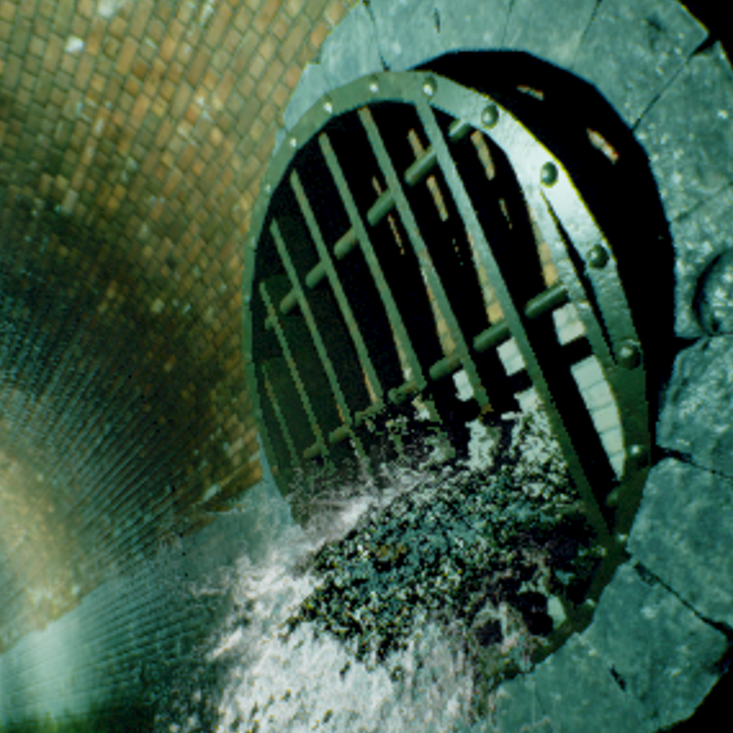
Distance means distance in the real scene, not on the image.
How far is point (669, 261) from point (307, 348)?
2147 millimetres

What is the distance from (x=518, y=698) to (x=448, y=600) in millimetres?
834

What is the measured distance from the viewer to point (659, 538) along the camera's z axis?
8.07 feet

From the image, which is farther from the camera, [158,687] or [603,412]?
[158,687]

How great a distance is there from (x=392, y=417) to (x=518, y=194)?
42.7 inches

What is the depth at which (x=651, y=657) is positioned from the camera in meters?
2.45

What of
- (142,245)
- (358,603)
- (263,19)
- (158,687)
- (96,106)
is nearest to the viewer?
(358,603)

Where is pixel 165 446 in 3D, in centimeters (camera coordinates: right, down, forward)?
(-175, 73, 722)

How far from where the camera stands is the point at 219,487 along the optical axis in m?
6.28

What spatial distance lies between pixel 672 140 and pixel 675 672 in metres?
1.60

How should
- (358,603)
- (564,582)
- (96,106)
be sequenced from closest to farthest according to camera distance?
(564,582)
(358,603)
(96,106)

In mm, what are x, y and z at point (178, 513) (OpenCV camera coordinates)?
(-1614, 1292, 7067)

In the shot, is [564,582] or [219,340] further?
[219,340]

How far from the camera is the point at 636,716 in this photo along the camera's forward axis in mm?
2487

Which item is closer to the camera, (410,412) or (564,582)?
(564,582)

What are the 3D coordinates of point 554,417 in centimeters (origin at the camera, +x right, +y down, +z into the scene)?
(66, 19, 286)

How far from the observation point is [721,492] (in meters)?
2.29

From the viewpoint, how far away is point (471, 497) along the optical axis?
10.8 feet

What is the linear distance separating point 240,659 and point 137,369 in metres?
2.69

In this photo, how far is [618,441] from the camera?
2999 millimetres

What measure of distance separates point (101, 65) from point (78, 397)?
4.12m

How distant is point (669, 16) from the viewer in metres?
2.53

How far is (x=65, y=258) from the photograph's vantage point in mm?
6695
